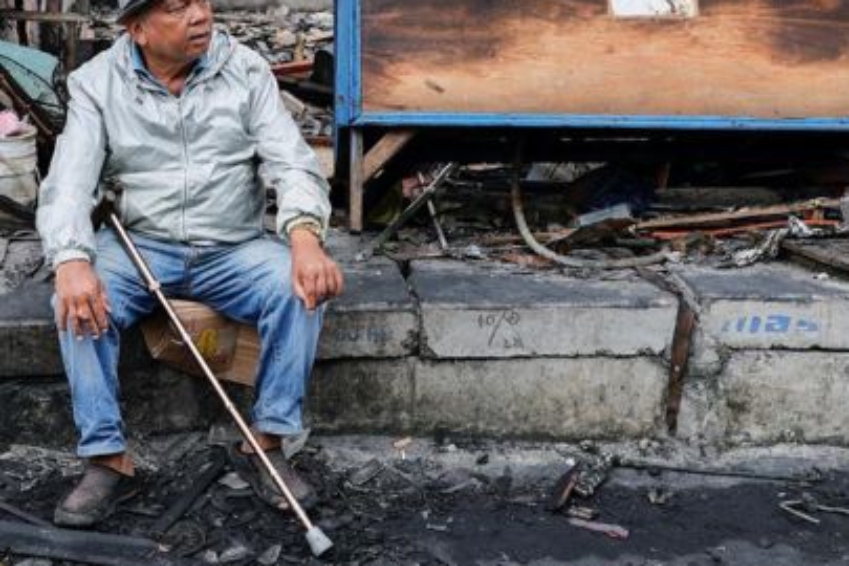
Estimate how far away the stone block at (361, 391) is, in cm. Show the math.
Opposite edges: (309, 396), (414, 395)
Real size ≈ 33.0 cm
Size in the image = √((414 − 309)² + (396 − 395)²) = 105 px
Focal length ≈ 1340 px
Distance from the camera = focal length × real size ÷ size in the image = 1340 × 33.0 ÷ 105 = 421.1 cm
